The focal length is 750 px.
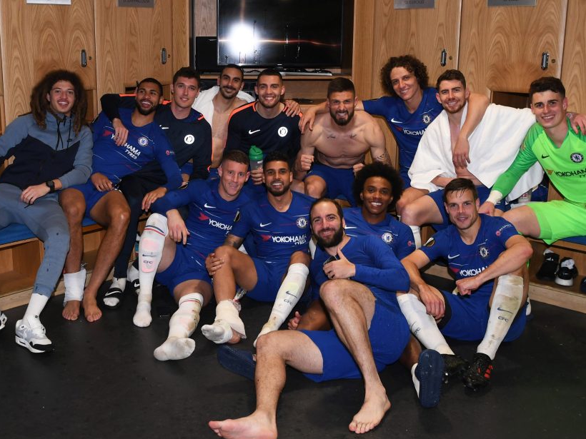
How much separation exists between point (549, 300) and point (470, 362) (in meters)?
1.17

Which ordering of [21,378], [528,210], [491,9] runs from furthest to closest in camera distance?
[491,9] > [528,210] > [21,378]

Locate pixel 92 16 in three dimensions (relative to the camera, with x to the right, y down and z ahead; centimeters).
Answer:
(-130, -132, 488)

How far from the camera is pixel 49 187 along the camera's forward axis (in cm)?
410

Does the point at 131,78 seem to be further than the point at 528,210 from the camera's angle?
Yes

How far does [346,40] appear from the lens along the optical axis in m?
5.60

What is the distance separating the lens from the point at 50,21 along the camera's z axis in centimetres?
467

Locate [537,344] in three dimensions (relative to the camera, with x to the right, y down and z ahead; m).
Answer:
(1.24, 0.63, 3.79)

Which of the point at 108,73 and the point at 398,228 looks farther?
the point at 108,73

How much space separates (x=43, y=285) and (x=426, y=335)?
191 cm

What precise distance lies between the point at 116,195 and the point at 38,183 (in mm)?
418

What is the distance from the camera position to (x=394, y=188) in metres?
3.95

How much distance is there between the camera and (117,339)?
378 centimetres

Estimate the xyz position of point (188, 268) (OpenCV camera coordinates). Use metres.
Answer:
(-0.57, 0.27, 4.11)

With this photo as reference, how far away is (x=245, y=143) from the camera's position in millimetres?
4725

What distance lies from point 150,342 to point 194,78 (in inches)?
67.5

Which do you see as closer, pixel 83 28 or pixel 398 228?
pixel 398 228

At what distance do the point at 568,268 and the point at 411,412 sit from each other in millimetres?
1849

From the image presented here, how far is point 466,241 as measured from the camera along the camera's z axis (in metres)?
3.64

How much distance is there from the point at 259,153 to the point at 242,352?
168 centimetres

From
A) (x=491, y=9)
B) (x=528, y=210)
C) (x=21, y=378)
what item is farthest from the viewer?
(x=491, y=9)

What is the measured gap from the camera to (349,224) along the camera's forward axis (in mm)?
3799

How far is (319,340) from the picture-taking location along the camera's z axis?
122 inches
